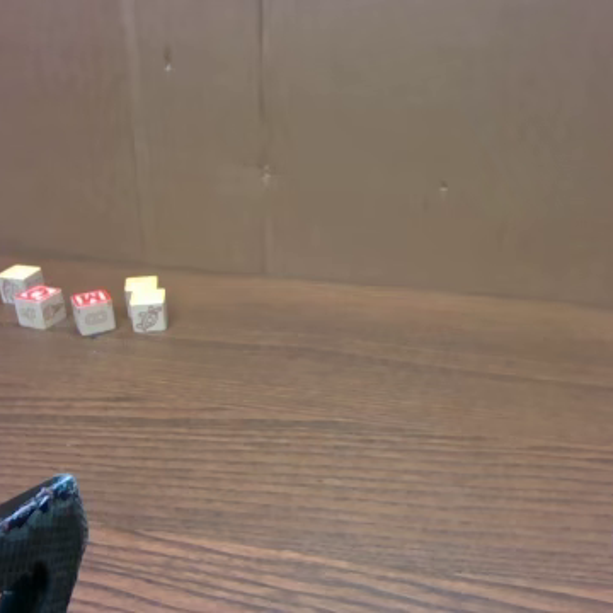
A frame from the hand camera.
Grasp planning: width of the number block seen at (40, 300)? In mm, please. I'd put it at 44 millimetres.
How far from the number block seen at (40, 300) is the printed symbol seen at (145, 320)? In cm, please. 9.6 centimetres
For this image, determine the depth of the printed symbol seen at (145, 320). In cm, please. 51.2 centimetres, roughly.
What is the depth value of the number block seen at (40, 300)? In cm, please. Close to 50.3 centimetres.
